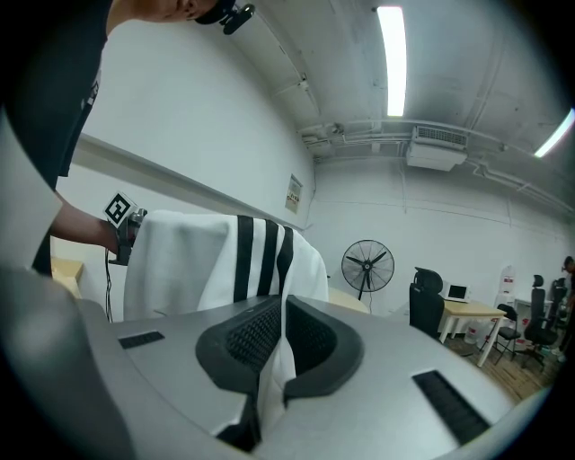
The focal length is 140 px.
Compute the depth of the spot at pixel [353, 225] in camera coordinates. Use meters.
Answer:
2.335 meters
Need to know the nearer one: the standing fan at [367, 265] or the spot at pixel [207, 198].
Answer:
The spot at pixel [207, 198]
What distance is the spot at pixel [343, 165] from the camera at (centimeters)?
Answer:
260.1 centimeters
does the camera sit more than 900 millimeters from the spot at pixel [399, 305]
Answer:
Yes
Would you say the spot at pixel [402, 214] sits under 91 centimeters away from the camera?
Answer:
No
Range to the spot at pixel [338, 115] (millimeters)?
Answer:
1797 millimeters
